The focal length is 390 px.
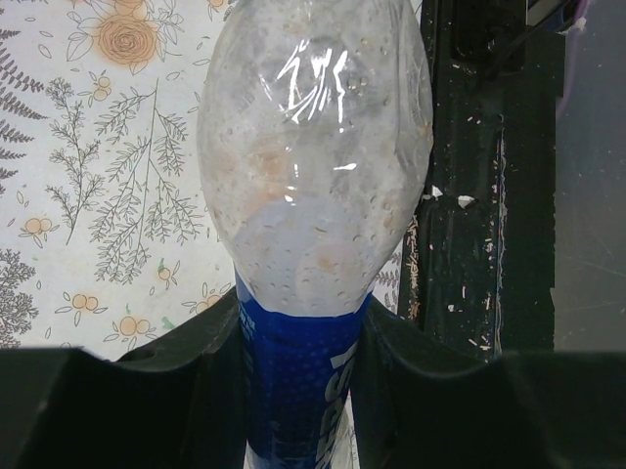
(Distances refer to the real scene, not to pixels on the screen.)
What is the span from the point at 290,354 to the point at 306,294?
17 millimetres

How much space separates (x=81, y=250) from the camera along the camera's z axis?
265 mm

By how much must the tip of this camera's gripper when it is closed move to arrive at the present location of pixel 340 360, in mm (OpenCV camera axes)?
(10, 12, -56)

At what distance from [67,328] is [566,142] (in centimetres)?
44.1

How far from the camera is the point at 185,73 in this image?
0.29 m

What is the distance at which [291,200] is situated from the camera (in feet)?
0.24

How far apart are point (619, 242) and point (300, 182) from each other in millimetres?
401

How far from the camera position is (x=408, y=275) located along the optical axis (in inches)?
12.64

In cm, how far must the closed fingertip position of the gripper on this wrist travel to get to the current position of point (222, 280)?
14.4

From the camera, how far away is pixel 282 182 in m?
0.07

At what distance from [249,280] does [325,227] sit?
0.074 feet

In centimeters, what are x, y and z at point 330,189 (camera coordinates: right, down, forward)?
(0.5, -0.9, 7.4)

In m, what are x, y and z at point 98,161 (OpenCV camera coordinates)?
(-0.149, -0.055, 0.274)

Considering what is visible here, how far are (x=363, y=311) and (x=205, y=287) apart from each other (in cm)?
20.1

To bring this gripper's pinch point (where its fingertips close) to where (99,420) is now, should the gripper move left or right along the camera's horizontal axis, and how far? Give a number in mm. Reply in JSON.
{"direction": "left", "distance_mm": 20}

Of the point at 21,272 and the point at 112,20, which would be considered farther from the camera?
the point at 112,20

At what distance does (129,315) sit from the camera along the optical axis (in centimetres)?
26.6

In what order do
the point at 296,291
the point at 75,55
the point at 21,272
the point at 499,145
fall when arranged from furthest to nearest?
1. the point at 499,145
2. the point at 75,55
3. the point at 21,272
4. the point at 296,291

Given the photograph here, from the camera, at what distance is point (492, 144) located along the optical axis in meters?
0.34

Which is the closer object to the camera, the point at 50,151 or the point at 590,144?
the point at 50,151

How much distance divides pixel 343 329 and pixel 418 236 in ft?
0.82

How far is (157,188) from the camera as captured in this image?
27.9 cm

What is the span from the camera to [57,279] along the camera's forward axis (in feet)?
0.85

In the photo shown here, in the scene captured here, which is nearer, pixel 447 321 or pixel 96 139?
pixel 96 139

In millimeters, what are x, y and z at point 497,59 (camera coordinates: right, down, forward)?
(175, -163, 345)

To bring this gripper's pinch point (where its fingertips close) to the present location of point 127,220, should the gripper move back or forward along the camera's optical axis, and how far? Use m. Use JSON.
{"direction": "forward", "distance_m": 0.123}

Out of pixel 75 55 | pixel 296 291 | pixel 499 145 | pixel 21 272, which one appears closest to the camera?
pixel 296 291
